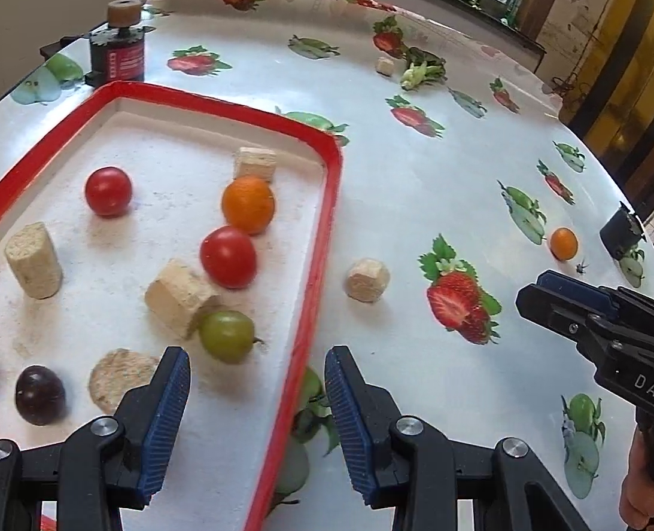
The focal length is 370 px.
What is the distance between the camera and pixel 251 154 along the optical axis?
243 millimetres

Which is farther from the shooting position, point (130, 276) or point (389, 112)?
point (389, 112)

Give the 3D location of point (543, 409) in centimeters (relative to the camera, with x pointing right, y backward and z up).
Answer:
(17.1, -23.2, -10.7)

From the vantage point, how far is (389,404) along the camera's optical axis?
9.0cm

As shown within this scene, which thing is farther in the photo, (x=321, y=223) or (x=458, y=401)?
(x=321, y=223)

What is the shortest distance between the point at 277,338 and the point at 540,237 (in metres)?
0.324

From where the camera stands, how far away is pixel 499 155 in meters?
0.452

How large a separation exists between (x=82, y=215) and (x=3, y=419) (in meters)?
0.138

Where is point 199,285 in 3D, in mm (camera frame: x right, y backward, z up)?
(-61, -170, -10)

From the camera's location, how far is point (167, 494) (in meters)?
0.131

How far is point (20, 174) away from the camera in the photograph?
0.172m

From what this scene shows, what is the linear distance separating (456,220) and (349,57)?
13.16 inches

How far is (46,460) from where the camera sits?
0.056m

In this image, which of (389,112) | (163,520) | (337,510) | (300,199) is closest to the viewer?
(163,520)

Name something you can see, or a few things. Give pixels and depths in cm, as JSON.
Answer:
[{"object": "green grape", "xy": [226, 335], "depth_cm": 16.7}, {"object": "dark plum", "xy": [40, 394], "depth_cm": 11.6}, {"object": "cork block", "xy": [368, 278], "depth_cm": 21.9}, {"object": "red-rimmed white tray", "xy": [322, 251], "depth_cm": 21.2}]

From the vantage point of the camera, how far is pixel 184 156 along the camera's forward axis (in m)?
0.256

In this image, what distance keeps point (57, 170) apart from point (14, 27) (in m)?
1.639

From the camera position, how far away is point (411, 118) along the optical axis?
420 mm
